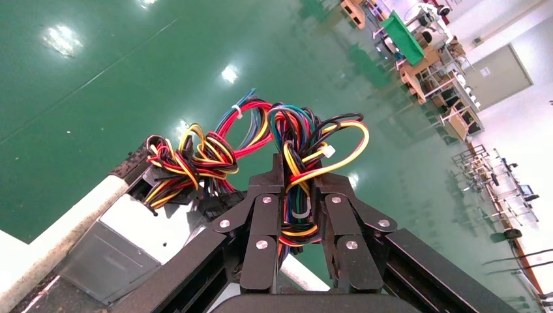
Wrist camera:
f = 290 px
estimated depth of the surface at (64, 300) (feet) ... 0.8
the surface at (250, 45) depth (from camera) (feet) ... 6.2
the surface at (81, 175) vs the surface at (431, 82) nearer camera ... surface at (81, 175)
